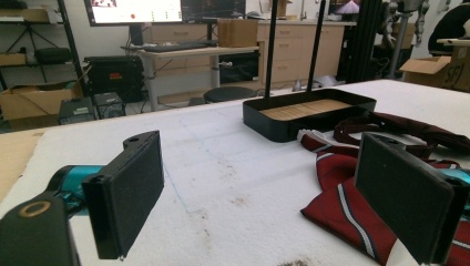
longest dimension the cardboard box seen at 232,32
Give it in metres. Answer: 0.262
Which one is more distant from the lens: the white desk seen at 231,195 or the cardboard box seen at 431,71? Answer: cardboard box
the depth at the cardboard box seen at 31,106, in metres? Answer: 1.933
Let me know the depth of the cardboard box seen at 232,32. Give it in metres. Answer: 1.560
